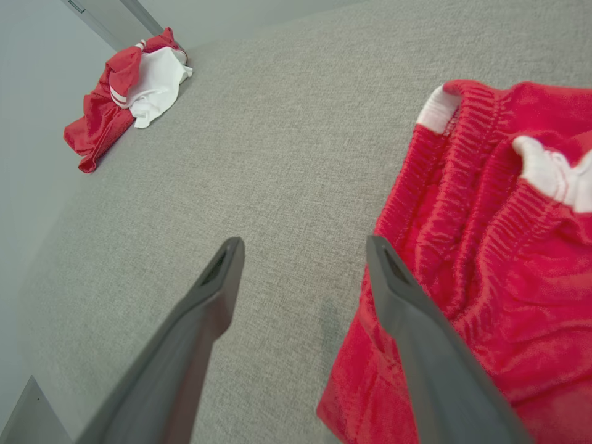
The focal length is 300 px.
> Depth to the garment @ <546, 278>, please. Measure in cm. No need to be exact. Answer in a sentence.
The garment @ <546, 278> sits 11 centimetres from the camera.
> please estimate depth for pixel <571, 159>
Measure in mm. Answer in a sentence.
The distance from the camera to pixel <571, 159> is 109 millimetres.
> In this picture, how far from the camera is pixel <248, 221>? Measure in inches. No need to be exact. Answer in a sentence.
Along the camera's viewing axis, pixel <248, 221> is 9 inches out.
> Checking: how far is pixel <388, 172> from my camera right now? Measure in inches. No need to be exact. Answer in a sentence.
The z-distance from the camera to pixel <388, 172> is 7 inches.
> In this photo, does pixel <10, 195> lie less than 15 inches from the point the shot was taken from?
Nope.
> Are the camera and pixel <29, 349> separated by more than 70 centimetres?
Nope.
